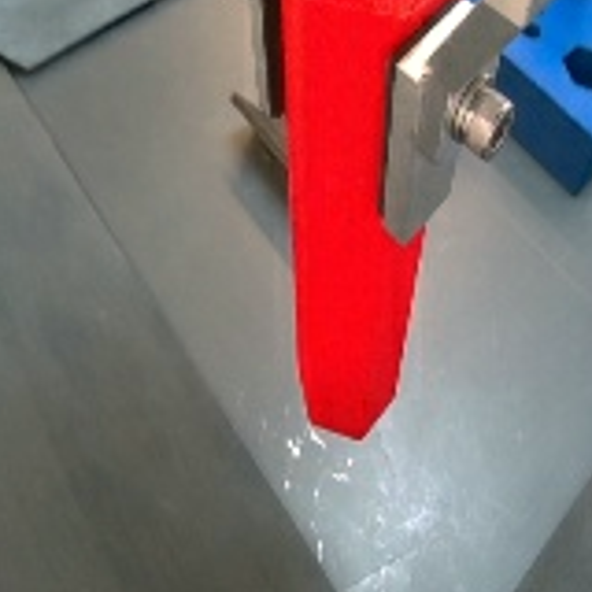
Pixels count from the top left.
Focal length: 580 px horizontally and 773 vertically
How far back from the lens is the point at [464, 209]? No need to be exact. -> Looking through the camera, the point at [464, 209] is about 18in away.
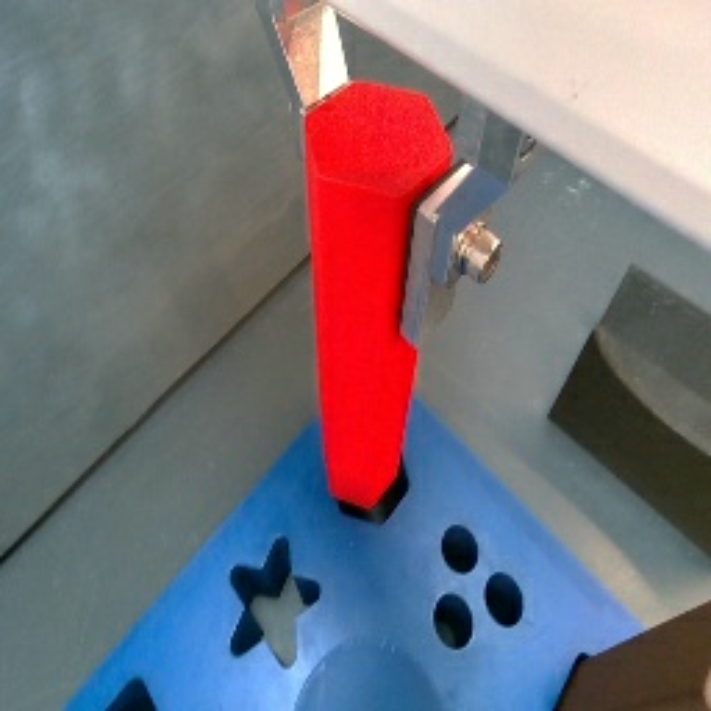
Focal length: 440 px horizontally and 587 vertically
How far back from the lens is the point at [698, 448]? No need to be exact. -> Looking through the camera, the point at [698, 448] is about 9in away.
